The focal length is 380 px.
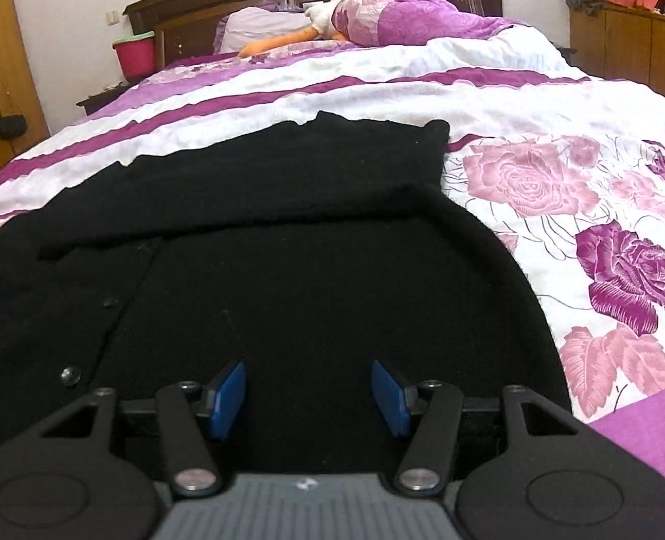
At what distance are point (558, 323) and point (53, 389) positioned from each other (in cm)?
24.8

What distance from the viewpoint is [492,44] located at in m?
0.670

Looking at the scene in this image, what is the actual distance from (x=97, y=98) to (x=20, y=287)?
197.8 cm

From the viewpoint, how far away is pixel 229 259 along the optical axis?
21.5cm

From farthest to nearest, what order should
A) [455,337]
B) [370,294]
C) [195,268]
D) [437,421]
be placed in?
1. [195,268]
2. [370,294]
3. [455,337]
4. [437,421]

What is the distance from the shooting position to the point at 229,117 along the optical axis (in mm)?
455

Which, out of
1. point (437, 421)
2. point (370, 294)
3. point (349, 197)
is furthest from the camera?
point (349, 197)

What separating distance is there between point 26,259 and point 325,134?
299 millimetres

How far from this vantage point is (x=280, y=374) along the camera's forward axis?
0.150 m

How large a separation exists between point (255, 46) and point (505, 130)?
138.6 centimetres

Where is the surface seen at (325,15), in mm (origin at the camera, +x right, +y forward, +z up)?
(-12, 1273, 1006)

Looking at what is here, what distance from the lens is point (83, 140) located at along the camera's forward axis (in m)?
0.716

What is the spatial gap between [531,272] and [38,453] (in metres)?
0.215

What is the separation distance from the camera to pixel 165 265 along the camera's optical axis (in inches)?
8.59

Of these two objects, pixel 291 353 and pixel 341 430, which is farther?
pixel 291 353

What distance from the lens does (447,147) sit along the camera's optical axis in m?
0.299

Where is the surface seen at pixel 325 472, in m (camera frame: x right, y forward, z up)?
(-0.002, 0.117, -0.069)

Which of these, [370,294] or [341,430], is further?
[370,294]

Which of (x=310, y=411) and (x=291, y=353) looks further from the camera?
(x=291, y=353)

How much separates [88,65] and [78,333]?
2.573m

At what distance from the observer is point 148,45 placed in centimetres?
166.6

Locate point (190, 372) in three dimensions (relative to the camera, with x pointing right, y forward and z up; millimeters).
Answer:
(-61, 153, -44)

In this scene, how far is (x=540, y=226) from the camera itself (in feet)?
0.712
